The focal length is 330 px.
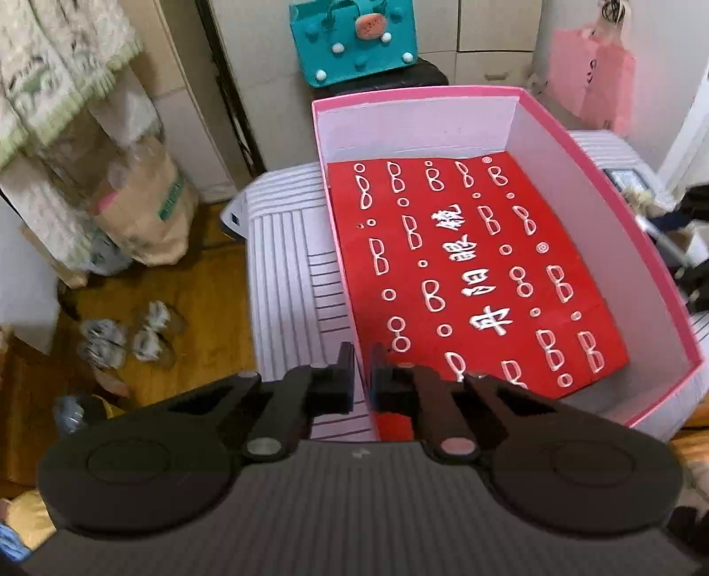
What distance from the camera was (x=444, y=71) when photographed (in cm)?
96.2

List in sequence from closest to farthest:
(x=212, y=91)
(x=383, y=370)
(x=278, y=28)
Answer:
(x=383, y=370) → (x=278, y=28) → (x=212, y=91)

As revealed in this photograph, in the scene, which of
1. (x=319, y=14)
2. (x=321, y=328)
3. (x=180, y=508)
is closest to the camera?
(x=180, y=508)

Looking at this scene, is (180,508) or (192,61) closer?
(180,508)

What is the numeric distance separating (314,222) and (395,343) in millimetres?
153

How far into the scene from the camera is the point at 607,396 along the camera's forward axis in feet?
0.640

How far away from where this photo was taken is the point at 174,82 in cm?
83.4

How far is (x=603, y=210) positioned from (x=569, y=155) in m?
0.059

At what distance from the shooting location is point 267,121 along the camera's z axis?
38.21 inches

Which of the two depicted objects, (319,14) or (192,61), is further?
(192,61)

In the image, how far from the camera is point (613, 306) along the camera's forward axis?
21.0 cm

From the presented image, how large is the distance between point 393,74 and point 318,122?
0.645 meters

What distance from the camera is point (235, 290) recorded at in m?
1.103

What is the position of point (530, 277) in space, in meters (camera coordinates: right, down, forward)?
(0.143, 0.003, 0.249)

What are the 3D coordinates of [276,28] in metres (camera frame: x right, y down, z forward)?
(-0.228, -0.681, 0.711)

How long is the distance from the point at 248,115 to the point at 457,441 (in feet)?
3.571

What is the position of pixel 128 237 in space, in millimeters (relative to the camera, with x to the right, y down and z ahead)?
(-692, -108, 818)

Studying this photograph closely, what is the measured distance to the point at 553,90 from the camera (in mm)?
832

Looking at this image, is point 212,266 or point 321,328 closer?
point 321,328

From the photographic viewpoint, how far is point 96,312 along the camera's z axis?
1.103 meters

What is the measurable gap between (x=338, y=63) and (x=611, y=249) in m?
0.749

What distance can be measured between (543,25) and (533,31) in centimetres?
5.6

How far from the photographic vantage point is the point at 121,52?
0.555 m
